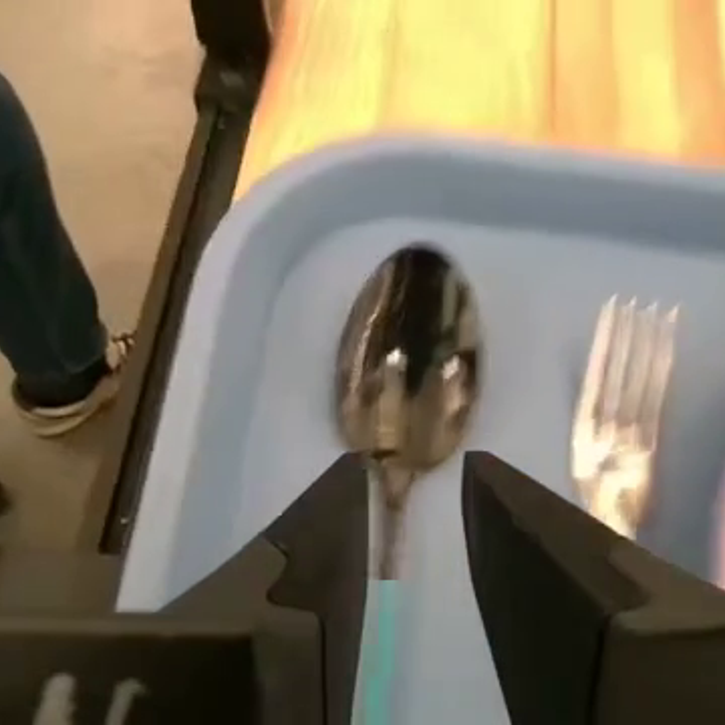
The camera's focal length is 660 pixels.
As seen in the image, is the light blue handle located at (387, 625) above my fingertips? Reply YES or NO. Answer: NO.
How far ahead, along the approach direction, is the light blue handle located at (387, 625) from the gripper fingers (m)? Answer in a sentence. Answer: The gripper's remaining advance to be level with the light blue handle located at (387, 625) is 0.042m.
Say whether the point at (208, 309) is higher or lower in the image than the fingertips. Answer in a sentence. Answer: The point at (208, 309) is higher in the image.
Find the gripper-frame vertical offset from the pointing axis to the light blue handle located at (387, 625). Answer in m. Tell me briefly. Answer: Shift 0.069m down.
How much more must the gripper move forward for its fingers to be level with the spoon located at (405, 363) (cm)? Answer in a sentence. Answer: Depth-wise, along the approach, the spoon located at (405, 363) lies in front of the fingers by 7.1cm.
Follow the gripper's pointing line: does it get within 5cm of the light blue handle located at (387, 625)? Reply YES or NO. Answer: NO
